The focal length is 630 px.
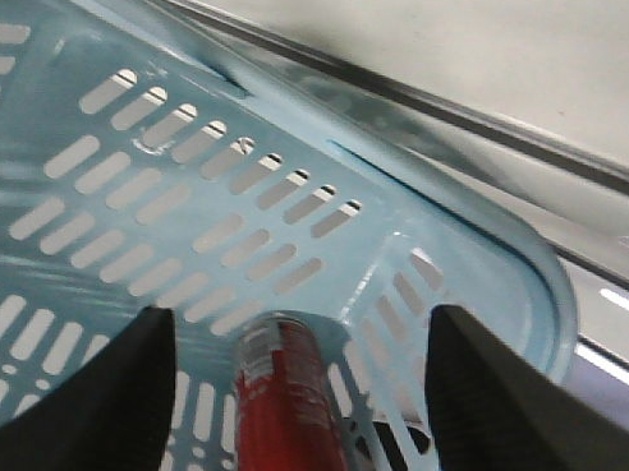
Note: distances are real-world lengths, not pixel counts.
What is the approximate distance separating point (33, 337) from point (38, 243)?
0.054 meters

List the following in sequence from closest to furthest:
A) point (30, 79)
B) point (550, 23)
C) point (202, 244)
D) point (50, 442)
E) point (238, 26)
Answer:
point (50, 442) → point (550, 23) → point (238, 26) → point (30, 79) → point (202, 244)

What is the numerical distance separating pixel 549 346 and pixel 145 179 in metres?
0.244

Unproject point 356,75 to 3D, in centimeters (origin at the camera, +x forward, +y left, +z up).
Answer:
(25.5, -1.7, 6.5)

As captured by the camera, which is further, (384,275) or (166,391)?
(384,275)

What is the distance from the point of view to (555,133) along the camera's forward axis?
7.68 inches

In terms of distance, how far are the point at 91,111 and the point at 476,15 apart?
0.217m

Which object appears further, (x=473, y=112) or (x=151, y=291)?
(x=151, y=291)

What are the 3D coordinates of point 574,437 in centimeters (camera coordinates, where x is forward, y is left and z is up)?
(7.7, -3.0, -2.4)

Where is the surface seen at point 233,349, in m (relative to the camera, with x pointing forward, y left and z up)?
(0.397, 0.051, -0.071)

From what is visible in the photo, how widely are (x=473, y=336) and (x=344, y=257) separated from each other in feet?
0.888

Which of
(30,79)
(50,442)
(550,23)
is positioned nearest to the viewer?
(50,442)

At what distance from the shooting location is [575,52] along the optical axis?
198 mm

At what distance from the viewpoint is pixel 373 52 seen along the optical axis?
0.243 meters

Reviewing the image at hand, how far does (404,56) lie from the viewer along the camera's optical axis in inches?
9.23

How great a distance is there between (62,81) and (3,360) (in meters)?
0.154

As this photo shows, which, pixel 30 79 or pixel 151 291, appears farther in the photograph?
pixel 151 291

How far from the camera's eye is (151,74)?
1.101 feet

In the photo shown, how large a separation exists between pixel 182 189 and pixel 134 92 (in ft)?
0.197

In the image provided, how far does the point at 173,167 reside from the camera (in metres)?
0.353

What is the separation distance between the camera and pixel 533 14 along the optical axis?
0.209 metres

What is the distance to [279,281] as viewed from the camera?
0.383 meters

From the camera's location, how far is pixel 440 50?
22.6 centimetres
